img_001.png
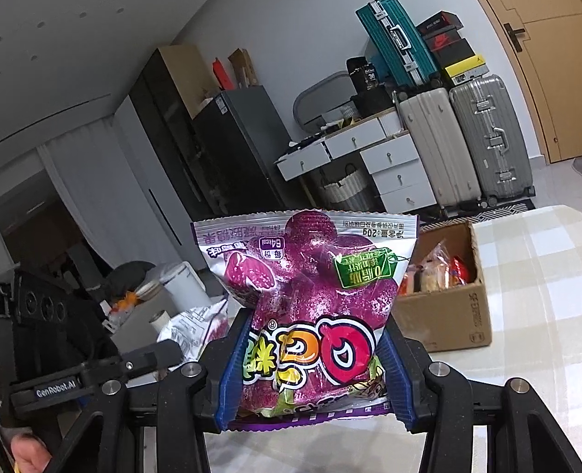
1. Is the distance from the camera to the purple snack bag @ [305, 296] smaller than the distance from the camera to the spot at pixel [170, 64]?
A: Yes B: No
A
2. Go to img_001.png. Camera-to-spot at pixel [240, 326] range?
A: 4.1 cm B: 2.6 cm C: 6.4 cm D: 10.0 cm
D
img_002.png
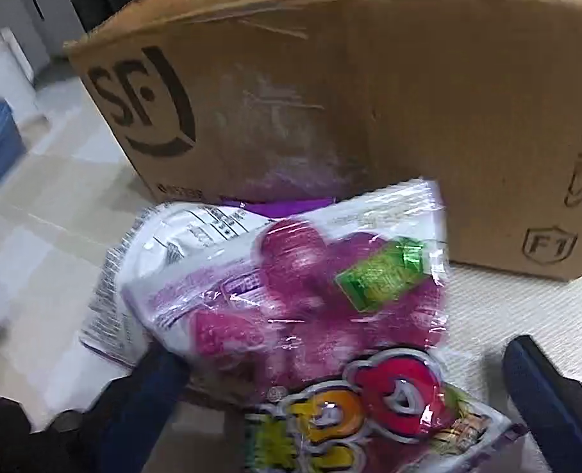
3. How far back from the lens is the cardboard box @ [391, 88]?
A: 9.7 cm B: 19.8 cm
A
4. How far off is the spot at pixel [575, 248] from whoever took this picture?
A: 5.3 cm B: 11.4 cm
B
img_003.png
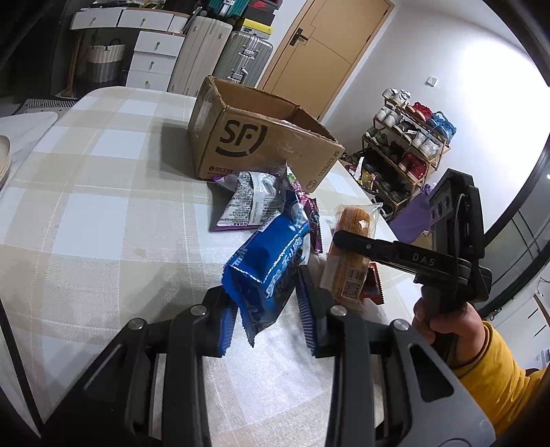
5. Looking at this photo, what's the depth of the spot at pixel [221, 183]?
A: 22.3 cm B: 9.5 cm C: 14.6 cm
A
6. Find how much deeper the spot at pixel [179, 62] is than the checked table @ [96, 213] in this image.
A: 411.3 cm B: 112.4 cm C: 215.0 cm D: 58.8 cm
B
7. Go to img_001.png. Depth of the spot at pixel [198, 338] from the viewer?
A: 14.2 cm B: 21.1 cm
B
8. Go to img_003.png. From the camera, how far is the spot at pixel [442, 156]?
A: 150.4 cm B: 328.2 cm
A
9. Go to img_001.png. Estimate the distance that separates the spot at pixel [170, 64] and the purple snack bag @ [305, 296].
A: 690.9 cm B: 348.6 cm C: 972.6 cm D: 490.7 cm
B
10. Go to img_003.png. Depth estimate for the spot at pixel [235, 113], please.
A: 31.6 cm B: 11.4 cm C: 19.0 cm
C
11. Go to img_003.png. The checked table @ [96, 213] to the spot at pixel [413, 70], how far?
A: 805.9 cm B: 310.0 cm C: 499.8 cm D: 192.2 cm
B
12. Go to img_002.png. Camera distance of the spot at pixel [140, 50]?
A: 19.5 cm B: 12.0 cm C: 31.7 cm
B
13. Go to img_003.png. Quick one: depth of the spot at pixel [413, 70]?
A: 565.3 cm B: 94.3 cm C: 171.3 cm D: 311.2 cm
C
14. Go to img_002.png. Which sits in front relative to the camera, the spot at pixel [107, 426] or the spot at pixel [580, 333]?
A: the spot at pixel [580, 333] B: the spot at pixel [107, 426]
B
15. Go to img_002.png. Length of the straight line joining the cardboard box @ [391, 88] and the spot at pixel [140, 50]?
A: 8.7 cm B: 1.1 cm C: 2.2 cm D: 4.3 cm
A
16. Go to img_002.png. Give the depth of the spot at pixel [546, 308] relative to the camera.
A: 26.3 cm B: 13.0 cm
B
